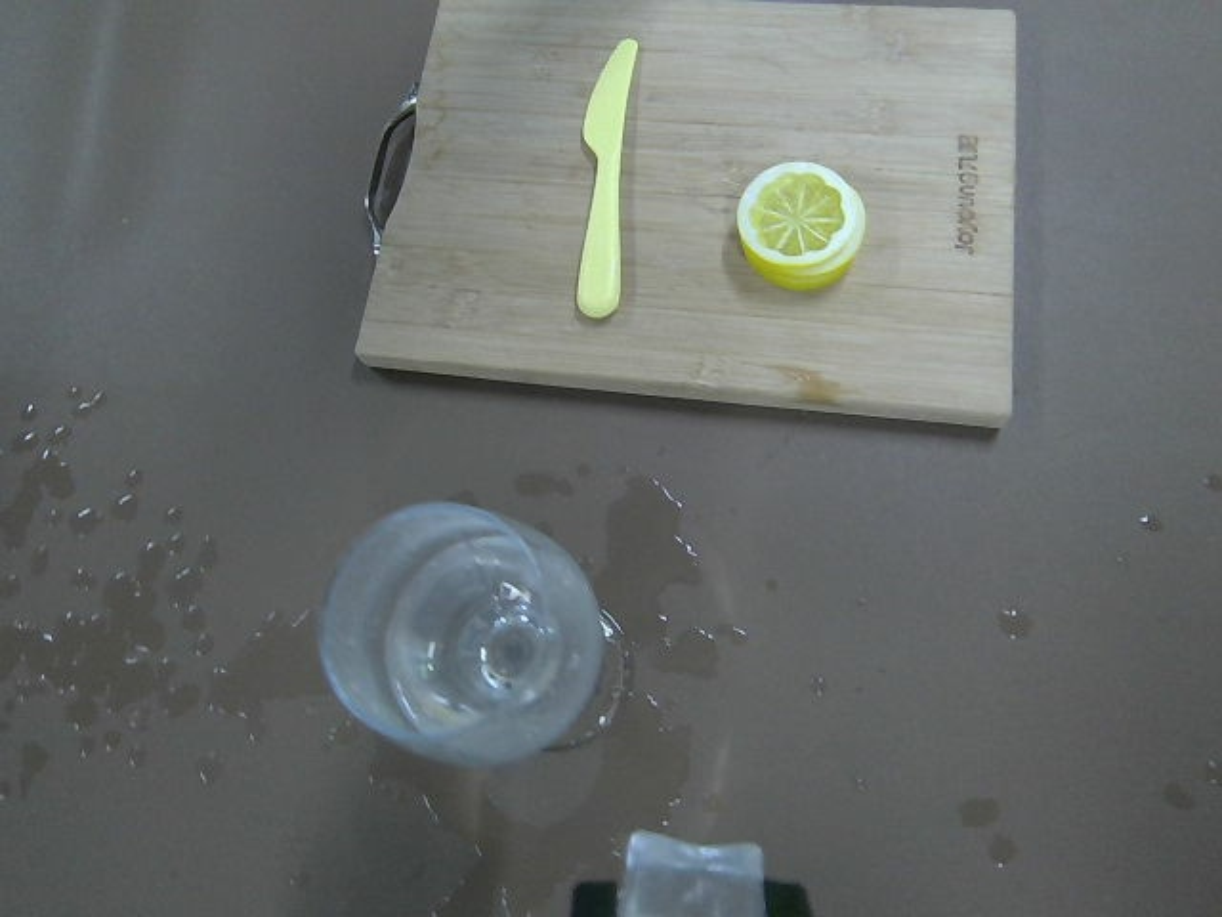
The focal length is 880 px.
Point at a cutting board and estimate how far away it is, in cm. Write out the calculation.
Location: (688, 191)
Edges: (409, 164), (1012, 221)
Size in the image = sqrt((1012 - 409)^2 + (221 - 164)^2) = 606 px
Real size ≈ 32.2 cm
Distance from the camera = focal length * real size / size in the image = 880 * 32.2 / 606 = 46.8 cm
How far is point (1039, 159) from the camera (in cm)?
47.1
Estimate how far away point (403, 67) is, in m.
0.535
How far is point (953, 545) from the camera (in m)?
0.416
